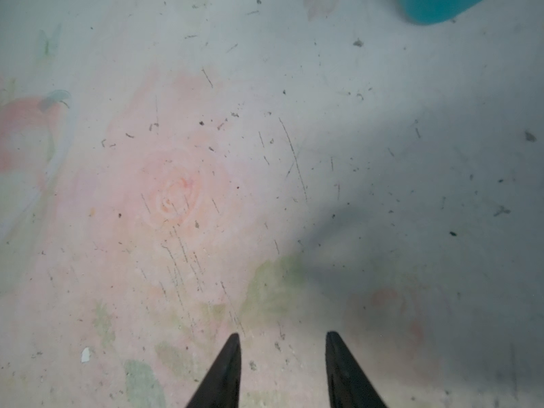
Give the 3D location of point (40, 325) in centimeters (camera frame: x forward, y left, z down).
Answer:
(20.9, 20.8, 10.2)

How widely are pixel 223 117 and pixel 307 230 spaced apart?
0.090 meters

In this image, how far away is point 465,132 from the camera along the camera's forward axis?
0.105 metres

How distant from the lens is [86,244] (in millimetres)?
196

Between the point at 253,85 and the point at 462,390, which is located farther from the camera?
the point at 253,85

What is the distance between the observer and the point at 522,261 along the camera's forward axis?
0.304 feet

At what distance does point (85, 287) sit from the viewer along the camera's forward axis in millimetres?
192

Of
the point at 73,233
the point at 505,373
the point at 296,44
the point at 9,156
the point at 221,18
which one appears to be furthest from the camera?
the point at 9,156

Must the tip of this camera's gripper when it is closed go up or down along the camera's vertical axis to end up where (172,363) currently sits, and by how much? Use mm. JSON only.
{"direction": "down", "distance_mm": 47}

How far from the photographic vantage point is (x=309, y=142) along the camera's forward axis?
0.132 m

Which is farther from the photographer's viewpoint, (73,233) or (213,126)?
(73,233)

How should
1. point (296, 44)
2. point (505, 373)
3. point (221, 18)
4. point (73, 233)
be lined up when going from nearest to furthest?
point (505, 373), point (296, 44), point (221, 18), point (73, 233)

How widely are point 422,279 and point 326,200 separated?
5.7 centimetres

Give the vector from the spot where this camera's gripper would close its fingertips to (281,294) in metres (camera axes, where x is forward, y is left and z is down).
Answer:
(0.036, -0.003, -0.005)

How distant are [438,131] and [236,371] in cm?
13.2

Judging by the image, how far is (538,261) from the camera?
0.298ft

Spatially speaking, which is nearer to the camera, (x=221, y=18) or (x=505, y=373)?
(x=505, y=373)

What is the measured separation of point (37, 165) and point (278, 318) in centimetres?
27.6

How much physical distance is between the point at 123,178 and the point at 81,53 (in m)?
0.133

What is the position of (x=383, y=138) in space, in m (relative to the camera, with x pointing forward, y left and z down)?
(0.118, -0.058, -0.031)

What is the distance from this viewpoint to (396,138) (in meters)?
0.116

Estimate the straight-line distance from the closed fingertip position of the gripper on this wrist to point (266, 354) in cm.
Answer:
4.6

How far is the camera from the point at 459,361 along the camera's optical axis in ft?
0.319

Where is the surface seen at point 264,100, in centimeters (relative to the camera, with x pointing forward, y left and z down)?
(14.6, 0.5, -6.0)

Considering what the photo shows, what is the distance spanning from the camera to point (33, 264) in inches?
8.70

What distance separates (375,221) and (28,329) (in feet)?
1.022

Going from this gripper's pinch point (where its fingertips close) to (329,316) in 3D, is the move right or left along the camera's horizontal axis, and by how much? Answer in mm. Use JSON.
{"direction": "right", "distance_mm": 28}
